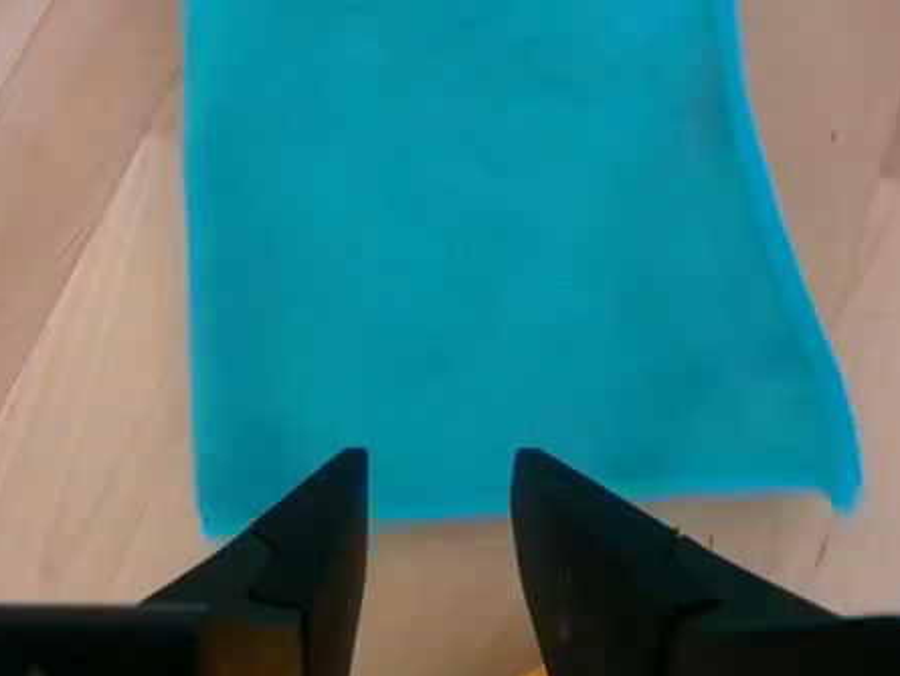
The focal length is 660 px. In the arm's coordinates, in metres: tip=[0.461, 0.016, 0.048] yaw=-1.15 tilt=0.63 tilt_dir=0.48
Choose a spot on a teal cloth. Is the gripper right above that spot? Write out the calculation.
Teal cloth: pixel (496, 280)
Spot straight below the gripper: (436, 506)
Offset right in the picture ≈ 0.017 m
Offset up in the picture ≈ 0.056 m
Picture right, in the arm's axes = (cos(yaw), sin(yaw)) = (cos(-1.15), sin(-1.15)) = (0.408, -0.913)
Picture up, in the arm's axes = (-sin(yaw), cos(yaw)) = (0.913, 0.408)
Move = offset right × picture right + offset up × picture up = 0.017 × (0.408, -0.913) + 0.056 × (0.913, 0.408) = (0.058, 0.007) m
New position = tip + move = (0.461, 0.016) + (0.058, 0.007) = (0.519, 0.023) m
Length of the move = √(0.058² + 0.007²) = 0.058 m
Lined up (within 0.02 m)? 0.058 ≥ 0.02, so no
